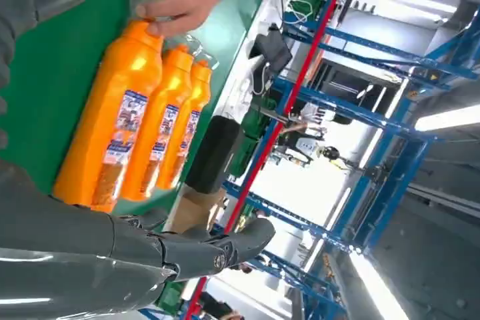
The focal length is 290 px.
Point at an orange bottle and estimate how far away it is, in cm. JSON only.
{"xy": [129, 75], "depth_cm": 35.9}
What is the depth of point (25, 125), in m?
0.313
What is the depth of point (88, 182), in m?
0.383
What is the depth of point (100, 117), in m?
0.363
